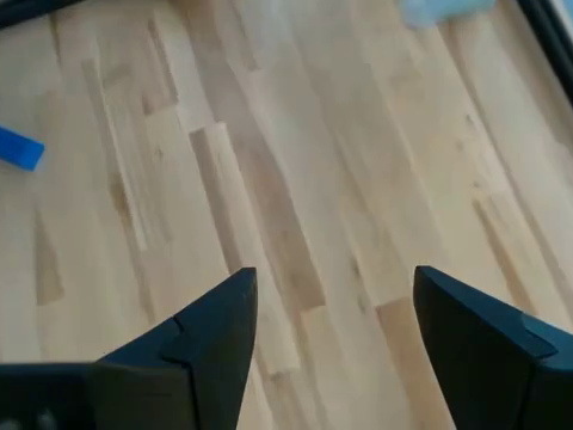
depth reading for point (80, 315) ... 0.425 m
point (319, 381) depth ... 0.385 m
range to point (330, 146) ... 0.429 m
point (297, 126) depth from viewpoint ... 0.438 m
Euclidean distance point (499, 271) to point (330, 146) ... 0.220 m
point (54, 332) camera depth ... 0.426 m
